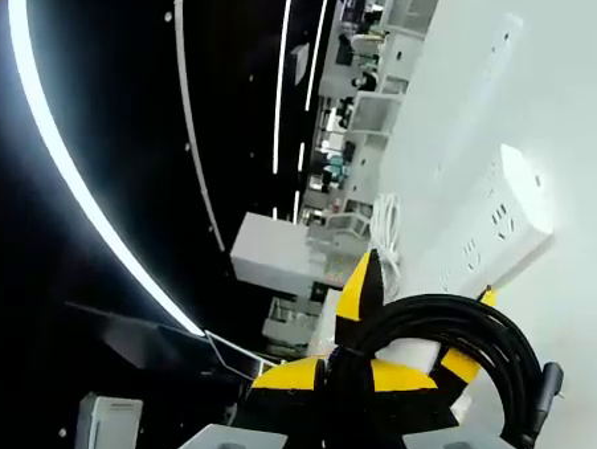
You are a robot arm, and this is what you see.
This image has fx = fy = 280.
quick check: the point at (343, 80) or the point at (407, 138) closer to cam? point at (407, 138)
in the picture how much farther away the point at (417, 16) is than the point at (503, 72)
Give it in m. 0.81
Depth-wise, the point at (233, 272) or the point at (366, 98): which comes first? point at (366, 98)
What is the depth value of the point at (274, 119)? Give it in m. 4.97
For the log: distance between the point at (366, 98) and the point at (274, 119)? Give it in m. 3.20
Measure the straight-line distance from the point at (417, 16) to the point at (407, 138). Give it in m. 0.96
